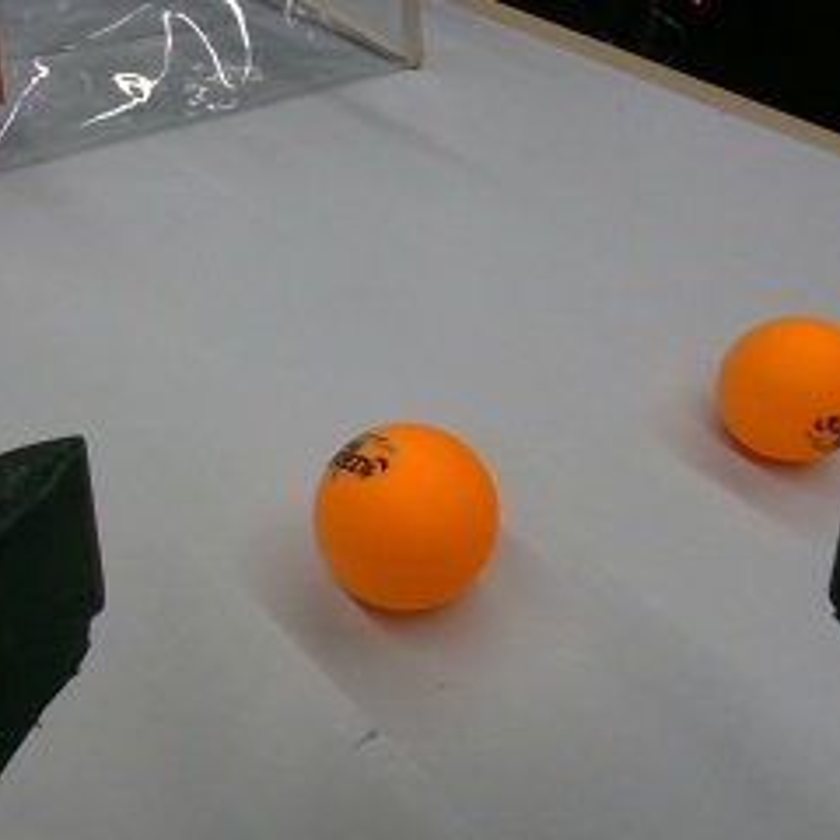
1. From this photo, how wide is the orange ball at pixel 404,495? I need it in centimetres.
3.8
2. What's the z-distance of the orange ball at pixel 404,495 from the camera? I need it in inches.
5.8
